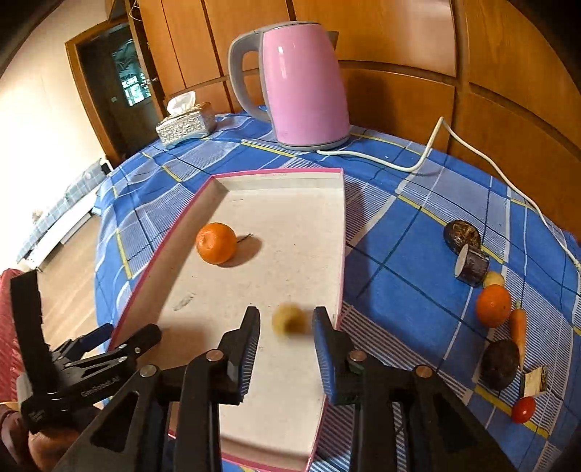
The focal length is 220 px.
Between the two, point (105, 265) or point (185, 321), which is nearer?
point (185, 321)

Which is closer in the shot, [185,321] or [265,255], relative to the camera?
[185,321]

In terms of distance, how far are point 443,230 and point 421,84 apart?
311mm

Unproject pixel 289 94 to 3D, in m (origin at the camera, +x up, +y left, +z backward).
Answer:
(0.257, -0.006, -0.293)

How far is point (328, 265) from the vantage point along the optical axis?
20.3cm

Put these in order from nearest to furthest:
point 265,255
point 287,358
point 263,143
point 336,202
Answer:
point 287,358 < point 265,255 < point 336,202 < point 263,143

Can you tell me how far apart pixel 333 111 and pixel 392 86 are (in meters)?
0.169

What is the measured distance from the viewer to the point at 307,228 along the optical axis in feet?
0.784

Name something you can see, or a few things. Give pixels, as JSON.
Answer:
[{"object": "carrot", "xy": [519, 329]}, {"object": "tomato", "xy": [523, 409]}]

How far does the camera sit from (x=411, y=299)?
17.3cm

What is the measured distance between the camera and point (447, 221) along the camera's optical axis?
0.221m

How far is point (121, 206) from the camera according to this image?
0.391 metres

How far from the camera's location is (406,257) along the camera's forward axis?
7.88 inches

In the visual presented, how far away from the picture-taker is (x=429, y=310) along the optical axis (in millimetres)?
163

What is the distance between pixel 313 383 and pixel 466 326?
0.478 feet

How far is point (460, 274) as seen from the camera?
16.2cm

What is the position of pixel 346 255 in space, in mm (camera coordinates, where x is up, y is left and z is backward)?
(-1, -58, -211)

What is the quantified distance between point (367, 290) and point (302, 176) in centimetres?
16.7
